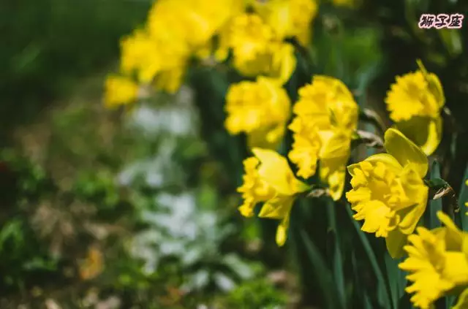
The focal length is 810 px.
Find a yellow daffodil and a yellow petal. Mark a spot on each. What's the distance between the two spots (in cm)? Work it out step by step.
Yellow daffodil: pixel (390, 190), depth: about 49.4 cm
Yellow petal: pixel (278, 172), depth: about 56.7 cm
Difference in the image plane: about 6.5 cm
Depth difference = 56.7 - 49.4 = 7.3 cm
Straight-line distance = sqrt(difference in the image plane^2 + depth difference^2) = sqrt(6.5^2 + 7.3^2) = 9.8 cm
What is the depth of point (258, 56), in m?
0.65
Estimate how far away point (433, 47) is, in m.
0.71
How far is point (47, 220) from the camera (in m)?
0.83
